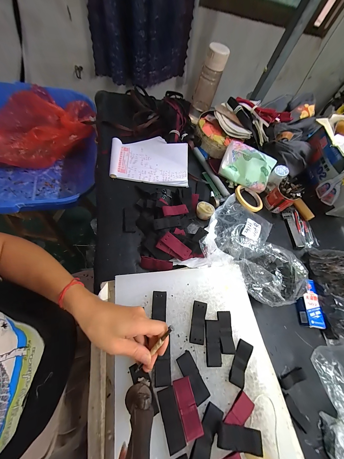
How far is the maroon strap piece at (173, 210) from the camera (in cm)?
42.6
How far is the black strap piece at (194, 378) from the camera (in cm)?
27.5
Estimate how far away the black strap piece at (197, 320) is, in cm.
31.2
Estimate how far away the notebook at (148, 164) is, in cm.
50.5
